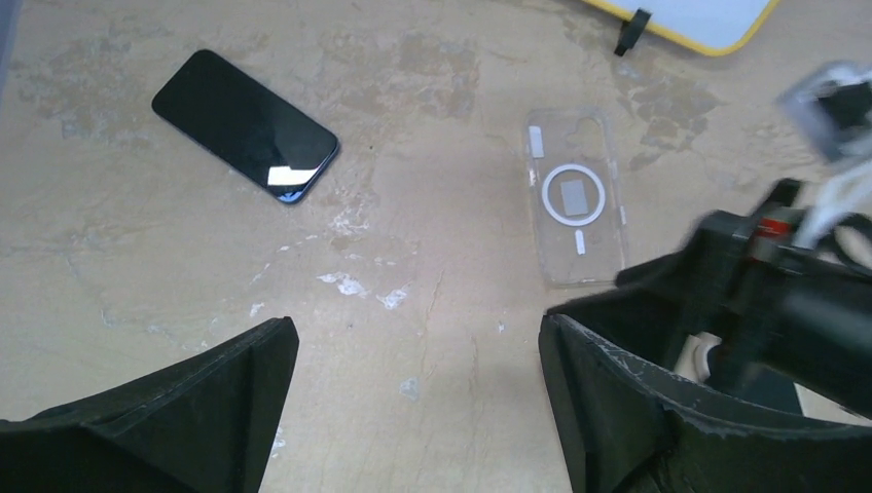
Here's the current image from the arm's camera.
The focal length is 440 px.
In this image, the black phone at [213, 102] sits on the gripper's left.
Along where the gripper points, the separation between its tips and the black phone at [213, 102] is 0.253 meters.
